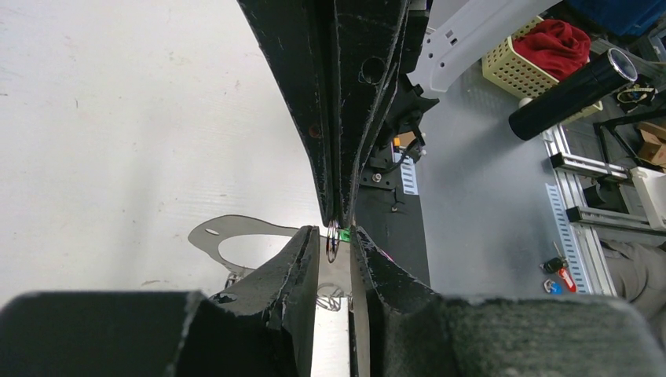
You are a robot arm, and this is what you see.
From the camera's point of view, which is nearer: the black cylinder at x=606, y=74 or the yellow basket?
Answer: black cylinder
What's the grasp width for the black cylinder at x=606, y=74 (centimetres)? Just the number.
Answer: 6.6
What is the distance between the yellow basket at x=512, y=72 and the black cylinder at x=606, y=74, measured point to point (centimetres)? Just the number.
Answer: 18.5
